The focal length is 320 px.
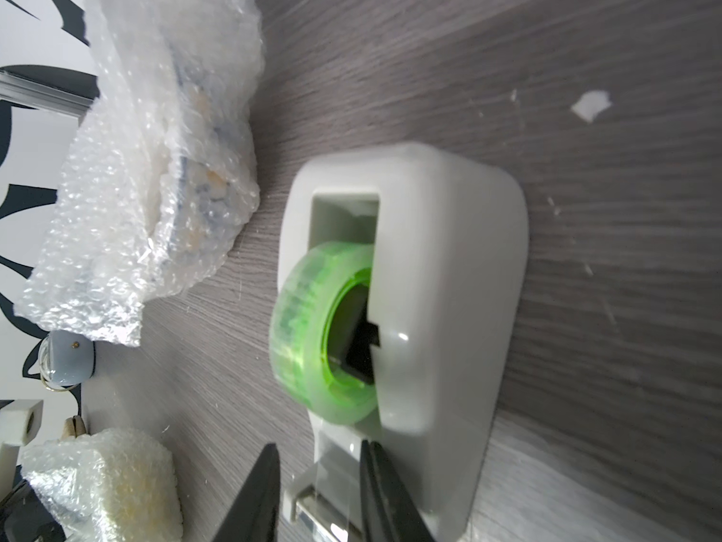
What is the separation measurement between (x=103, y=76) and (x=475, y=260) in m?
0.153

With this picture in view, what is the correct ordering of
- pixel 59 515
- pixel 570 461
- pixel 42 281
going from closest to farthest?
pixel 570 461
pixel 42 281
pixel 59 515

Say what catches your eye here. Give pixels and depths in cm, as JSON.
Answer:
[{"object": "wrapped blue-and-yellow bowl", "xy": [193, 183], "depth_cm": 13.3}]

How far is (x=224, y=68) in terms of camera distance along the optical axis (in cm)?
14.1

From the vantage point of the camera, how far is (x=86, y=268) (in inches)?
5.40

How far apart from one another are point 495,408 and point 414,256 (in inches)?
2.59

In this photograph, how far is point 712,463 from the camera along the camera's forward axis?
7.9 cm

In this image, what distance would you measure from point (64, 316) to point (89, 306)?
1.3 cm

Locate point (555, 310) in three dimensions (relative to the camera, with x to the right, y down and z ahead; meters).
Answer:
(0.054, 0.011, 0.096)

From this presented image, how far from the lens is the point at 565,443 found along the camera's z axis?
0.313 ft

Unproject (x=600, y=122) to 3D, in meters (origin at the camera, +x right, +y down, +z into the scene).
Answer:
(0.062, -0.036, 0.090)

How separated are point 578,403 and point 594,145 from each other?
0.212 ft

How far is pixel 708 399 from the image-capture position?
79 mm

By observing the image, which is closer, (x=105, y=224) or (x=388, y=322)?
(x=388, y=322)

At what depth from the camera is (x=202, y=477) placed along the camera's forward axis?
0.251 metres

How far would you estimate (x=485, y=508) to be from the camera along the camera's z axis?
0.109 meters

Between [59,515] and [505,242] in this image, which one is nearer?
[505,242]

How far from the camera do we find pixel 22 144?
1.608ft
